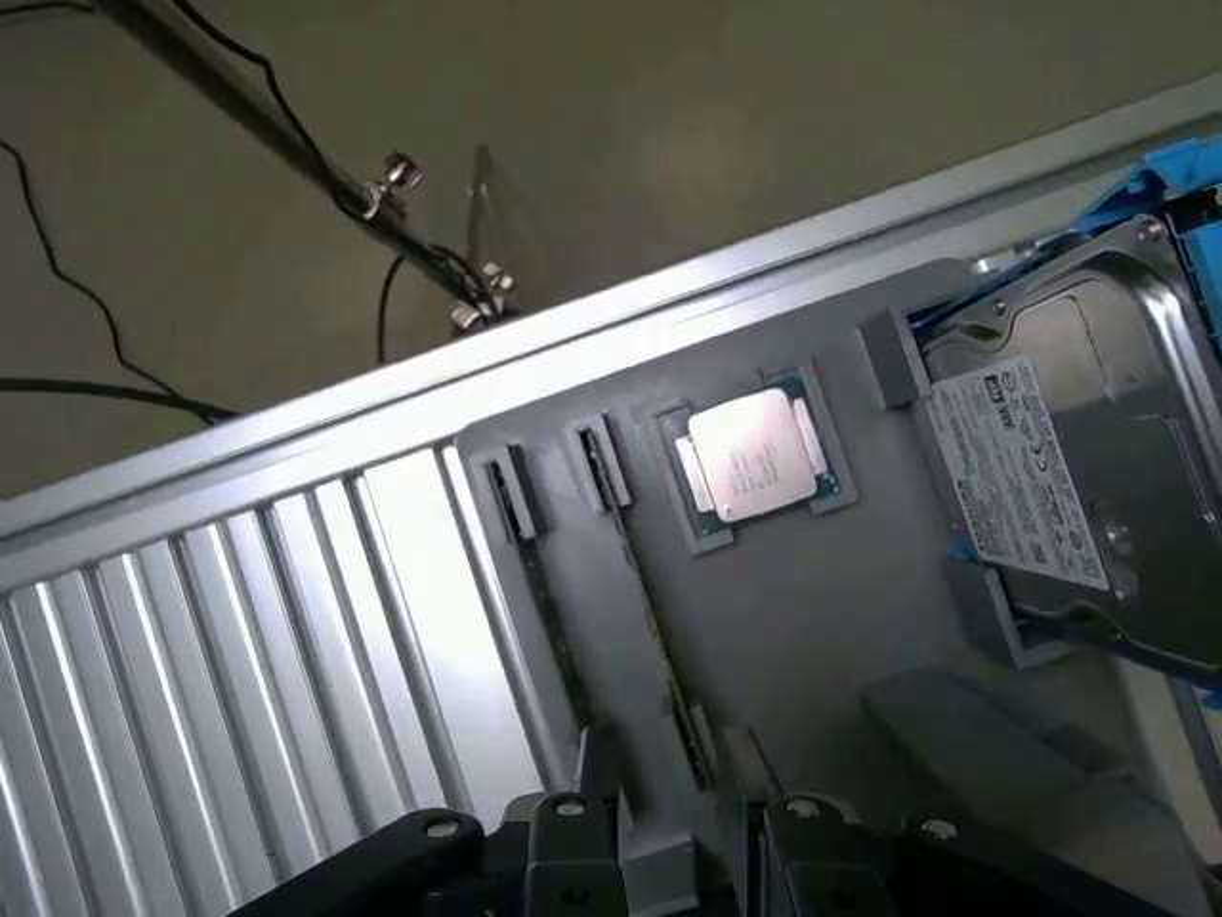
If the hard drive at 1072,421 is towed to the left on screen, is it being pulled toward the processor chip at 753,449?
Yes.

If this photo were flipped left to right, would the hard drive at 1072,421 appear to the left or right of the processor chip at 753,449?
Left.

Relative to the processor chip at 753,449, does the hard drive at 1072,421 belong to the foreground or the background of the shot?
The foreground.

